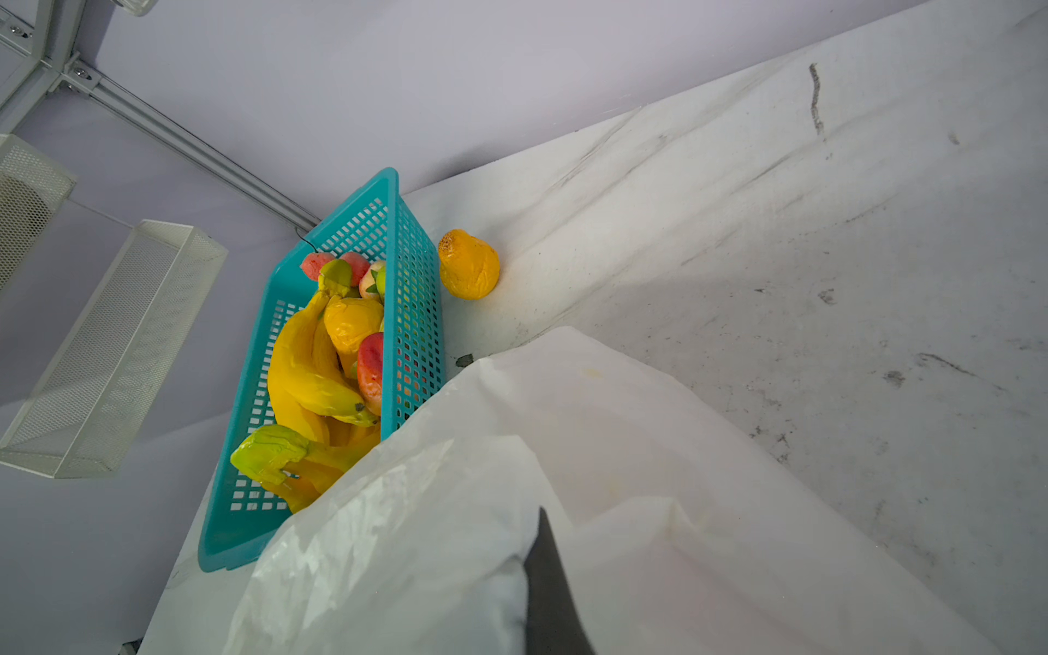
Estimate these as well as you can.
**Can you tell how far the yellow pear-shaped fruit at x=471, y=267 is from the camera in centimeters?**
36.9 cm

**Can you tell how far the teal basket is from the camera in centimeters?**
47.7 cm

**Does a 4 cm opening suffice to grasp the yellow pear-shaped fruit at x=471, y=267 across its width? (Y/N)**
N

